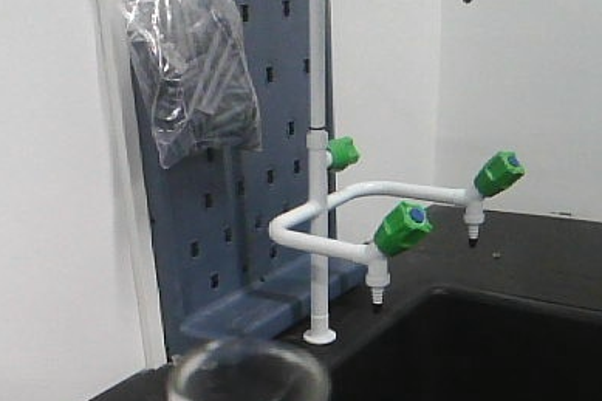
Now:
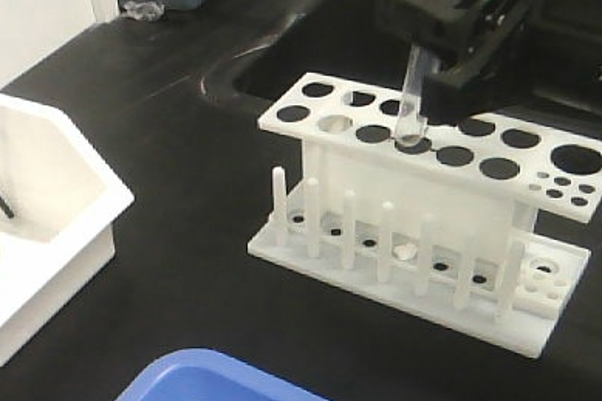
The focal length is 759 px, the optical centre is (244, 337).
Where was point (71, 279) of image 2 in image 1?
out of view
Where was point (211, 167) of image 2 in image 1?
out of view
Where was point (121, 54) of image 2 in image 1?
[160, 398]
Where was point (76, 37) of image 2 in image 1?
[126, 381]
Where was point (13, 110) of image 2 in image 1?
out of view
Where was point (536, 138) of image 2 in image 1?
out of view
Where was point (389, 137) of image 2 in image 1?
out of view
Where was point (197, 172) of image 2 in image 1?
out of view
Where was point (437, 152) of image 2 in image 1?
out of view
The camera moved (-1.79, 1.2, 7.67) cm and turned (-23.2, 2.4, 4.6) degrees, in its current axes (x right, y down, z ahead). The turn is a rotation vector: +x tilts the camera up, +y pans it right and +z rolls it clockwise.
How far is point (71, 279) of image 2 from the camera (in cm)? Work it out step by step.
In image 1: out of view, so can't triangulate
Estimated depth ≈ 54.0 cm
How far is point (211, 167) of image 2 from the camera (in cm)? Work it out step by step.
In image 1: out of view, so can't triangulate
Estimated depth ≈ 64.5 cm
